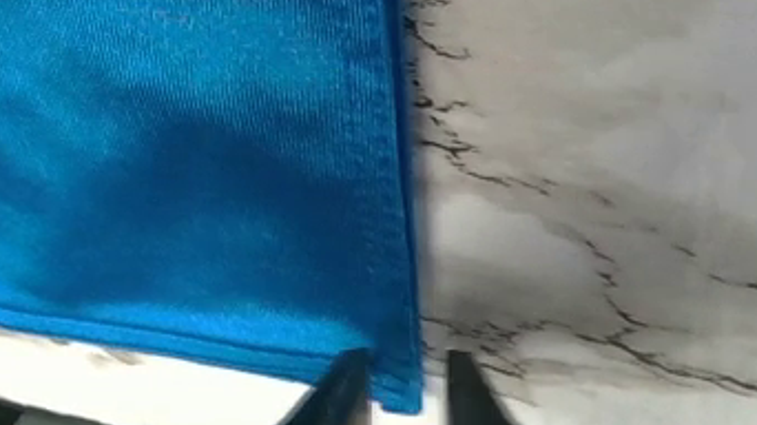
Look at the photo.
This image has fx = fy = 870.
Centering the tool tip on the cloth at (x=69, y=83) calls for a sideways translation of 2in to the left.
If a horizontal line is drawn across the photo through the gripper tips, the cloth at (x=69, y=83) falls above it.
